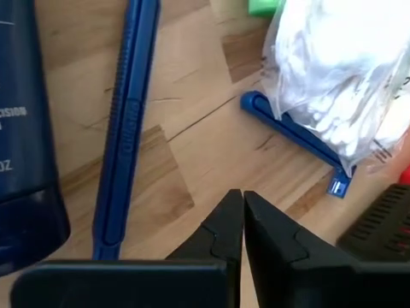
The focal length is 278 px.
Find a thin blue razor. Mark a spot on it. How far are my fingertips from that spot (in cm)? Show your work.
Where the fingertips would meet: at (240, 204), depth: about 11.0 cm
Thin blue razor: at (123, 128), depth: about 9.9 cm
Forward = object depth - fingertip depth = 9.9 - 11.0 = -1.1 cm
Right of the fingertips: about -4.3 cm
Down from the fingertips: about -2.9 cm
Straight-line distance = sqrt(forward^2 + right^2 + down^2) = sqrt((-1.1)^2 + (-4.3)^2 + (-2.9)^2) = 5.3 cm
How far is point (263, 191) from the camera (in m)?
0.174
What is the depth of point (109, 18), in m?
0.097
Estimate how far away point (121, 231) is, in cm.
10.8
